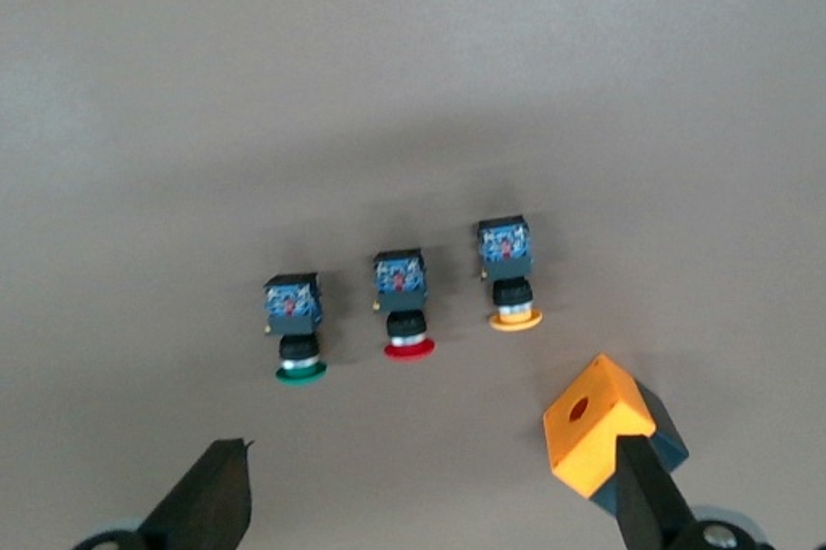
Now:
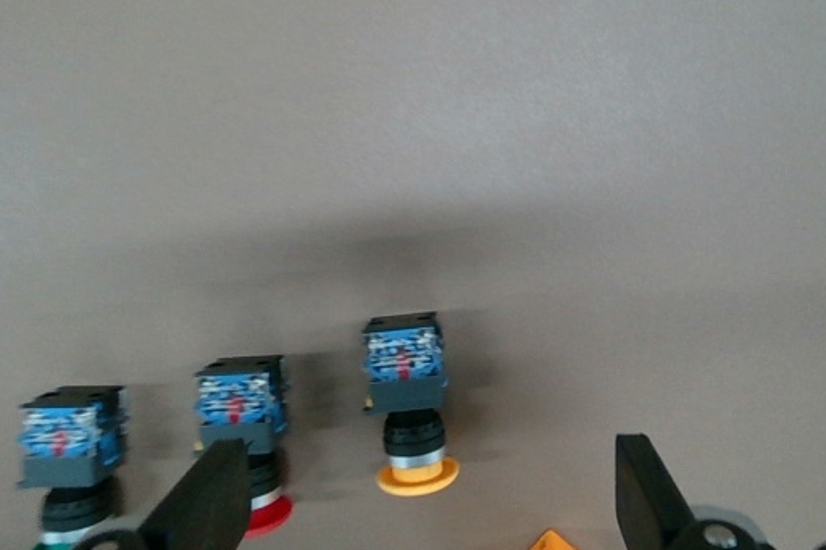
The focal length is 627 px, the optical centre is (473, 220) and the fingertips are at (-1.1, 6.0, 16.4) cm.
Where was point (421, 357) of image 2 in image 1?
[517, 243]
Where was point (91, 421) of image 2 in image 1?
[307, 293]
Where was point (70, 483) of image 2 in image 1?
[297, 331]
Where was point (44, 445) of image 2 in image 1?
[280, 309]
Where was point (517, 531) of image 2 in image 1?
[579, 355]
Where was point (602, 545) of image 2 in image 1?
[635, 363]
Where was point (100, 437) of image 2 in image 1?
[313, 303]
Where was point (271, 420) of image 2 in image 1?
[422, 287]
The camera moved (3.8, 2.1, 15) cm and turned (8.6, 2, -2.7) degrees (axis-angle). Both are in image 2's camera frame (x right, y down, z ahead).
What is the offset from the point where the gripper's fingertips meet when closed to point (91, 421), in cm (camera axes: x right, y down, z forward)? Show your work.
Match in image 1: (307, 293)
Lens distortion: small
With the camera's turn undone = (307, 293) rotated by (-8.6, -2, 2.7) degrees = (273, 383)
Parallax in x = 273 - 91 = 182 px
Pixels from centre = 273 - 473 = -200 px
Depth = (focal length × move right - pixels from centre × move ahead) / parallax = (627 × 3.8 - (-200) × 15) / 182 = (2382.6 - (-3000)) / 182 = 5382.6 / 182 = 29.6 cm
Right of the camera ≈ -18.3 cm
Down from the camera ≈ 9.7 cm
From the fingertips = (right, down, depth) - fingertips = (-18.3, 9.7, 29.6) - (-1.1, 6.0, 16.4) = (-17.2, 3.7, 13.2) cm
Between the fingers? no
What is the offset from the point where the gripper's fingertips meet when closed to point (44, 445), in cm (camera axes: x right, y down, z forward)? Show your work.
Match in image 1: (280, 309)
Lens distortion: small
With the camera's turn undone = (280, 309) rotated by (-8.6, -2, 2.7) degrees = (243, 399)
Parallax in x = 243 - 44 = 199 px
Pixels from centre = 243 - 473 = -230 px
Depth = (focal length × move right - pixels from centre × move ahead) / parallax = (627 × 3.8 - (-230) × 15) / 199 = (2382.6 - (-3450)) / 199 = 5832.6 / 199 = 29.3 cm
Right of the camera ≈ -20.3 cm
Down from the camera ≈ 10.7 cm
From the fingertips = (right, down, depth) - fingertips = (-20.3, 10.7, 29.3) - (-1.1, 6.0, 16.4) = (-19.2, 4.7, 12.9) cm
Between the fingers? no
